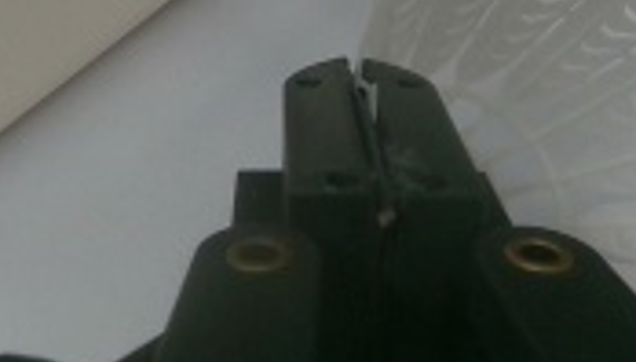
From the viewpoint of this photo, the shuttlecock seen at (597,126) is 158 millimeters away.
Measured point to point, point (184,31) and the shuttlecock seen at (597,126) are 114 millimeters apart.
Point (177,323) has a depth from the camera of 65 millimeters.
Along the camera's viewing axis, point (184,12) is 220 millimeters out.
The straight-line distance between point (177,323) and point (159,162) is 139 millimeters.
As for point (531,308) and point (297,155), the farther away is point (297,155).
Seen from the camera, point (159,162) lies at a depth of 201 millimeters.
